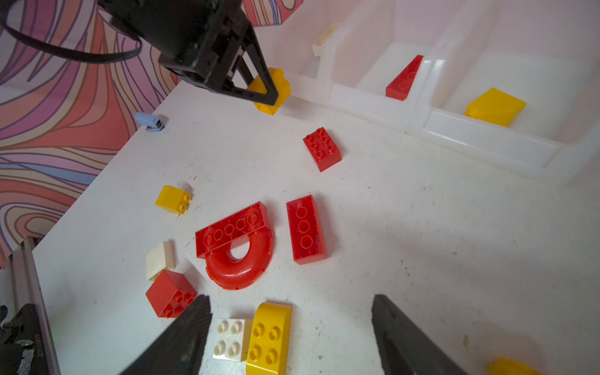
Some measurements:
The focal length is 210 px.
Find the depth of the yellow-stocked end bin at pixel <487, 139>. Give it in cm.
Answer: About 18.5 centimeters from the camera.
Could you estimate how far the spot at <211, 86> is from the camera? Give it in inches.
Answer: 7.6 inches from the camera.
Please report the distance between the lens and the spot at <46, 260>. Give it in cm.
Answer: 41.3 centimeters, roughly.
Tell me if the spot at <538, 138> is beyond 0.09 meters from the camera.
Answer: Yes.
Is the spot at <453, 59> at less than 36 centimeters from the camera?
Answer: Yes.
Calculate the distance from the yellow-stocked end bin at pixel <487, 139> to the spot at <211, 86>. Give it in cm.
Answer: ~25.2 centimeters
